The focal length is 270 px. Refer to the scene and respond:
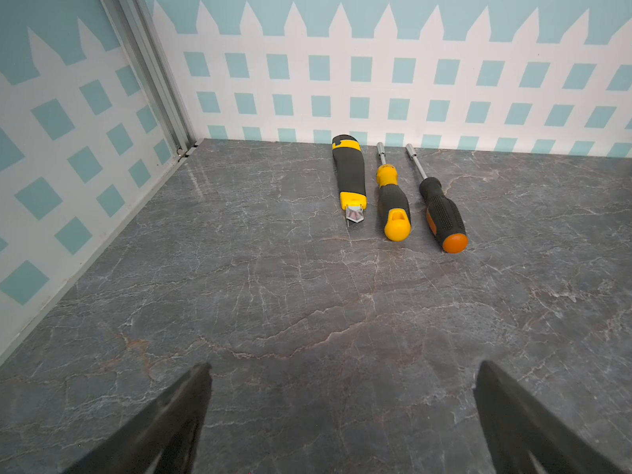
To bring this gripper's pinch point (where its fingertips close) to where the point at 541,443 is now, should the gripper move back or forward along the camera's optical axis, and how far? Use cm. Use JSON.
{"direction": "back", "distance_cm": 3.3}

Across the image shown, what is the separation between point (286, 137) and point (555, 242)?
0.380 m

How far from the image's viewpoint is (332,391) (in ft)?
0.579

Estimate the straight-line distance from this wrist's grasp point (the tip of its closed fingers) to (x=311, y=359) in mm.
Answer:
102

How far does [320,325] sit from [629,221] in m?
0.345

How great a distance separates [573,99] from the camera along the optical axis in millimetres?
342

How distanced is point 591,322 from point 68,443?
0.364m

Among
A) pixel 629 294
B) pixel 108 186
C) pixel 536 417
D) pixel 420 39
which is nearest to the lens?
pixel 536 417

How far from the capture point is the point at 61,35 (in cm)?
29.6

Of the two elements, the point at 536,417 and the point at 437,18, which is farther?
the point at 437,18

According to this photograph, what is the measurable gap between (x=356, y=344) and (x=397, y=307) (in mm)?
45

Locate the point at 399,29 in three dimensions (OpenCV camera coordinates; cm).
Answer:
(10.7, -24.8, 32.4)

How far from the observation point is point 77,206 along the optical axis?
32.3 centimetres

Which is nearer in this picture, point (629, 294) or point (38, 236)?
point (629, 294)

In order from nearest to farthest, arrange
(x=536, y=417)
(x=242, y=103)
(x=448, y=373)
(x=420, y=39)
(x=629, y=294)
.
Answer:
(x=536, y=417) → (x=448, y=373) → (x=629, y=294) → (x=420, y=39) → (x=242, y=103)

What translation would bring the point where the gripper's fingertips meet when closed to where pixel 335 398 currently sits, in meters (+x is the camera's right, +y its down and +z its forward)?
(0.004, 0.049, 0.078)

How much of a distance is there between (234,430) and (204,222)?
19.5 cm

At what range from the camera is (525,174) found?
1.060ft

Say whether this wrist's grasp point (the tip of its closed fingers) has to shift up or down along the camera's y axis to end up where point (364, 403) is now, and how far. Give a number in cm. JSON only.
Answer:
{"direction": "down", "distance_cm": 5.2}

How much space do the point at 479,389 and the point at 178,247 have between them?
273 mm

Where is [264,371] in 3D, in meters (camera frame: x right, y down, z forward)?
(-0.035, 0.087, 0.189)

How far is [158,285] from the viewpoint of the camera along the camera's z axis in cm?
24.8

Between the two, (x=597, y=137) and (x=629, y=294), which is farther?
(x=597, y=137)

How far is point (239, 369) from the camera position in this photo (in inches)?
7.58

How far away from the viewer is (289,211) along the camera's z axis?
30.1 centimetres

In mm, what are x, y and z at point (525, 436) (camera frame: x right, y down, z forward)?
(57, 50, 68)

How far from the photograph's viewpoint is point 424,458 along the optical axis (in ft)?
0.489
